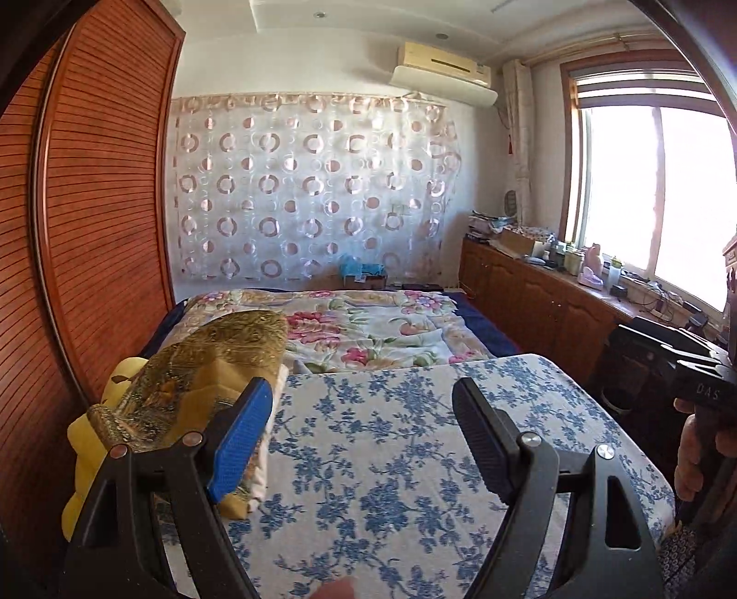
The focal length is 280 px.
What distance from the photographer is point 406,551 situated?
0.567 feet

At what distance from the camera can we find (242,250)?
1.862m

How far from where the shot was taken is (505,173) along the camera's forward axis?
79.59 inches

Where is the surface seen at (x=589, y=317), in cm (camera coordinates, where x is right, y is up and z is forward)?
(115.3, -3.6, 110.2)

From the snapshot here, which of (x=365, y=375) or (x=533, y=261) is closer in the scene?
(x=365, y=375)

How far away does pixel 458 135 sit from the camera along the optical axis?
1852 mm

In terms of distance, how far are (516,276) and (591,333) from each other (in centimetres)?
67.1

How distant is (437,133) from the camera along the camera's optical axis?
1.811m

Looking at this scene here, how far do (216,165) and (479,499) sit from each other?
2.122m

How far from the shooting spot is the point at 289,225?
6.167 feet

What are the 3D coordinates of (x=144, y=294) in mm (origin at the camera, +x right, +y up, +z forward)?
(-799, 58, 825)

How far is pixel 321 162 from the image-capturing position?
5.780 ft

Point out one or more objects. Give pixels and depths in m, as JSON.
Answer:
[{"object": "tabletop", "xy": [392, 483], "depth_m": 0.242}, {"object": "floral-blanketed bed", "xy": [368, 327], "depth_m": 1.123}]

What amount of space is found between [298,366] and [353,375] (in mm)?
446

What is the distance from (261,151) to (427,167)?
3.941 ft

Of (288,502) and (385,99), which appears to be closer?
(288,502)

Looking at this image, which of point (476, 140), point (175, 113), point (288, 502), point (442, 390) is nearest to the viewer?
point (288, 502)

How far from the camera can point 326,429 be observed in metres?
0.306
